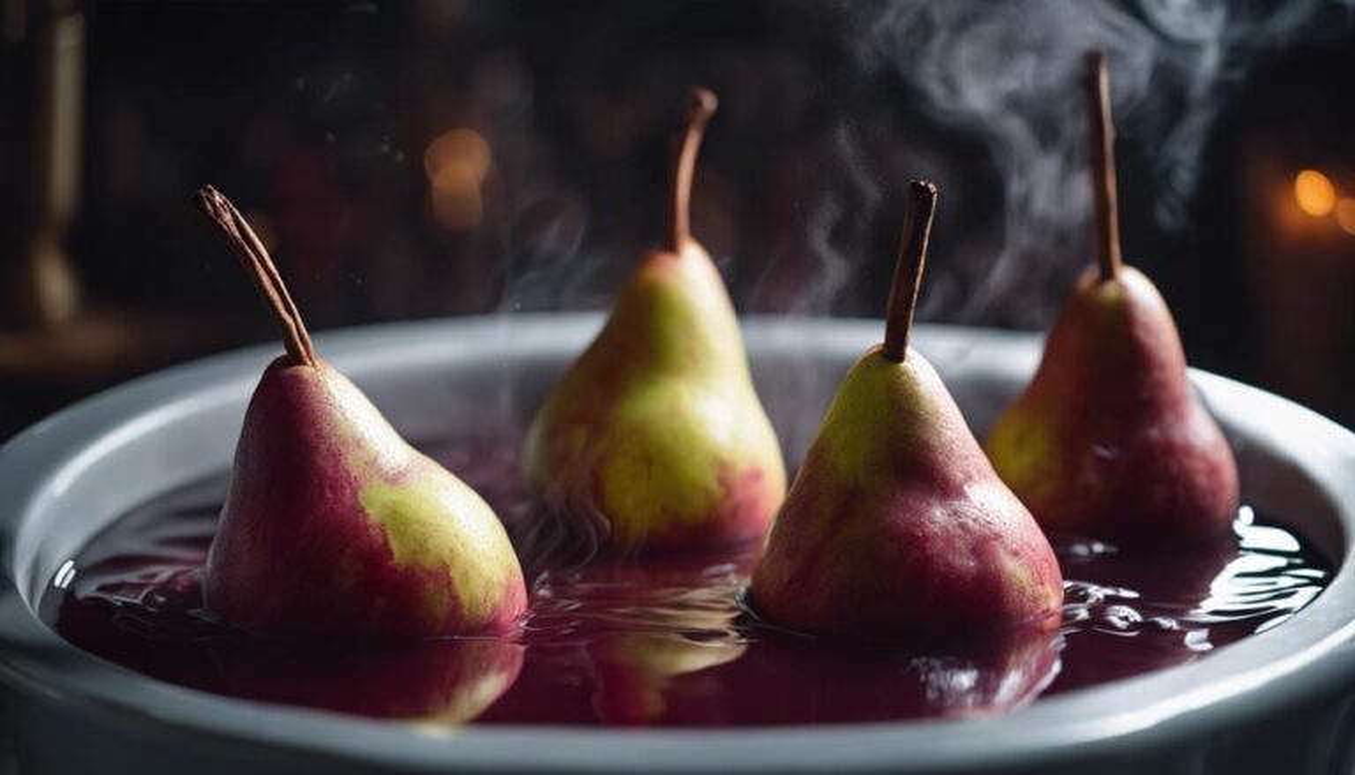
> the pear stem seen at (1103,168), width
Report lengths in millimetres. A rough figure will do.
6 millimeters.
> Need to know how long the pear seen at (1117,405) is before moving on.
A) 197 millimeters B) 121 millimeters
B)
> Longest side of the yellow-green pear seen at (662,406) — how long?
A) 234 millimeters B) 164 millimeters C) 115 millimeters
C)
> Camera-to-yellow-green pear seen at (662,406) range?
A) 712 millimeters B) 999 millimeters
A)
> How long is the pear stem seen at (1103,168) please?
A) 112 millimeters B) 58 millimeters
B)
